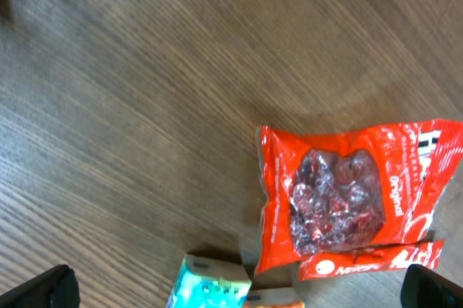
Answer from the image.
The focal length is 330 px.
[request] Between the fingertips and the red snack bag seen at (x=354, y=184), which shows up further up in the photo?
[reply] The red snack bag seen at (x=354, y=184).
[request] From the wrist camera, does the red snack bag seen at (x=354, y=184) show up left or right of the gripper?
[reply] Right.
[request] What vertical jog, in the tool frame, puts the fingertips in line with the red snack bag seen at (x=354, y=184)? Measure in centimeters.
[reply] 3.9 centimetres down.
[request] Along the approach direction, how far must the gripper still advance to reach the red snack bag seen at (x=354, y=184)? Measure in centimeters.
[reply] 12.8 centimetres.
